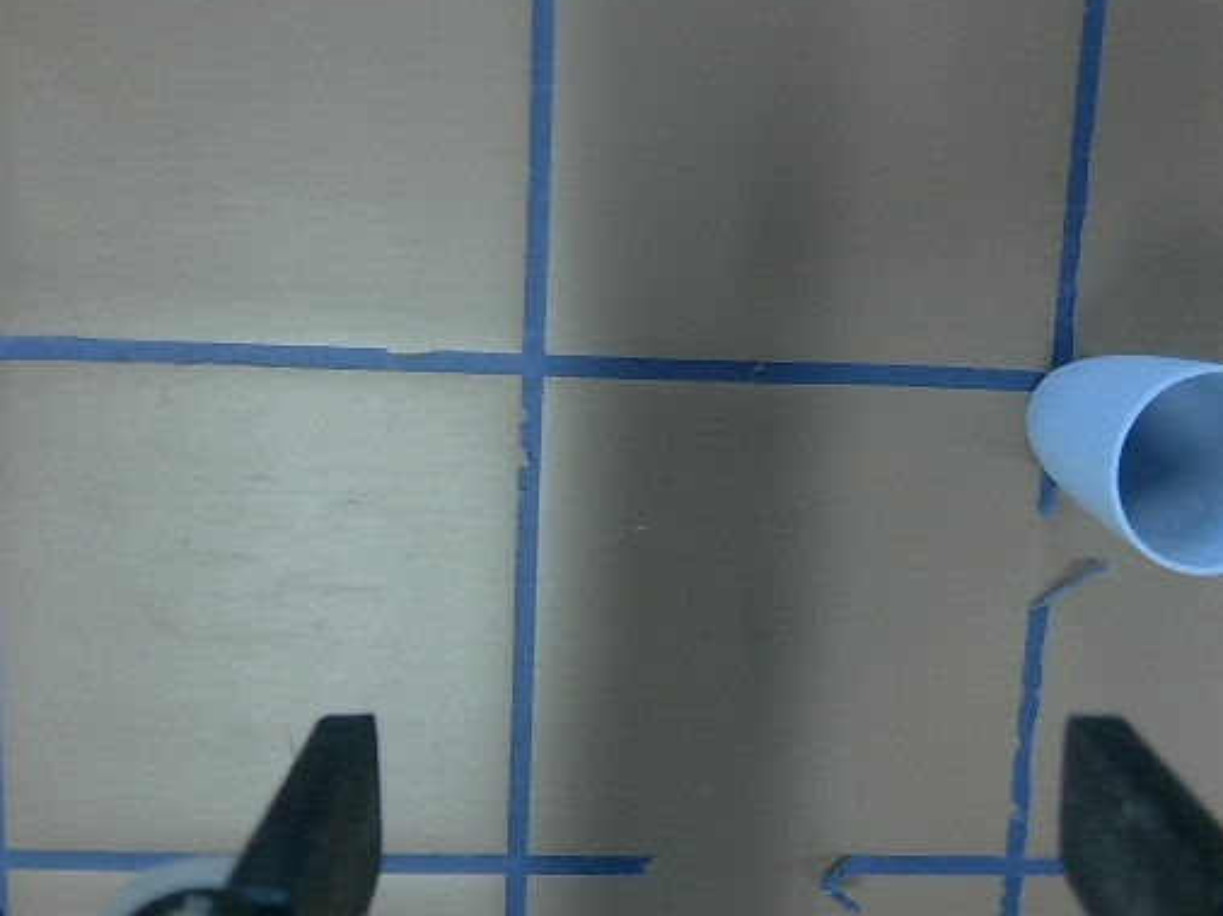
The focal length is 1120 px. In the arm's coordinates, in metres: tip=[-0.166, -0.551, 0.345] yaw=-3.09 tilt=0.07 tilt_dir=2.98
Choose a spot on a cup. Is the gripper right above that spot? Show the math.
Cup: pixel (1185, 455)
Going straight down, the gripper lands at: (602, 376)
Error right in the picture ~ 0.249 m
Error up in the picture ~ -0.033 m
Picture right, in the arm's axes = (cos(yaw), sin(yaw)) = (cos(-3.09), sin(-3.09)) = (-0.999, -0.052)
Picture up, in the arm's axes = (-sin(yaw), cos(yaw)) = (0.052, -0.999)
Move = error right * picture right + error up * picture up = 0.249 * (-0.999, -0.052) + (-0.033) * (0.052, -0.999) = (-0.250, 0.020) m
New position = tip + move = (-0.166, -0.551) + (-0.250, 0.020) = (-0.416, -0.531) m
Length of the move = sqrt((-0.250)**2 + 0.020**2) = 0.251 m
Lined up (within 0.02 m)? 0.251 >= 0.02, so no
